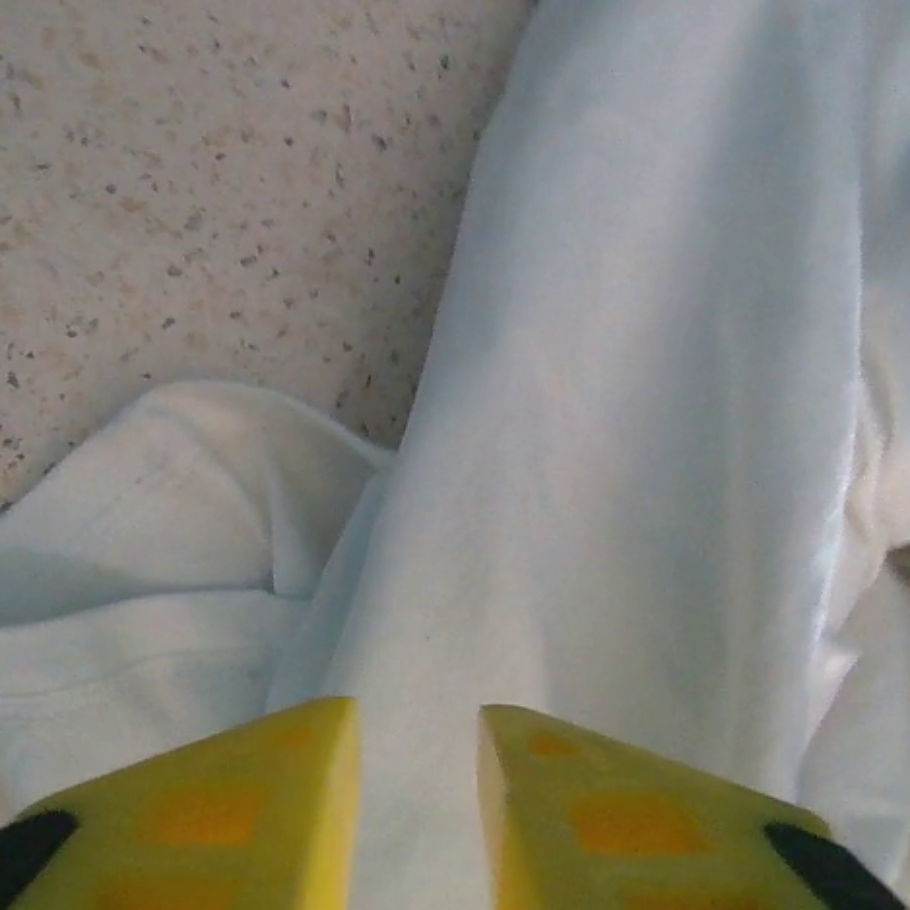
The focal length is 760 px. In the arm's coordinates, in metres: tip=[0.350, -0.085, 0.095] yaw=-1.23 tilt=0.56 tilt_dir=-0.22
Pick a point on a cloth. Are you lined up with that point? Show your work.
Cloth: pixel (728, 348)
Going straight down, the gripper lands at: (348, 662)
Gap right in the image ≈ 0.072 m
Gap up in the image ≈ 0.055 m
Image right, in the arm's axes = (cos(yaw), sin(yaw)) = (cos(-1.23), sin(-1.23)) = (0.334, -0.942)
Image up, in the arm's axes = (-sin(yaw), cos(yaw)) = (0.942, 0.334)
Move = gap right × image right + gap up × image up = 0.072 × (0.334, -0.942) + 0.055 × (0.942, 0.334) = (0.076, -0.049) m
New position = tip + move = (0.350, -0.085) + (0.076, -0.049) = (0.426, -0.134) m
Length of the move = √(0.076² + (-0.049)²) = 0.090 m
Lined up (within 0.02 m)? 0.090 ≥ 0.02, so no
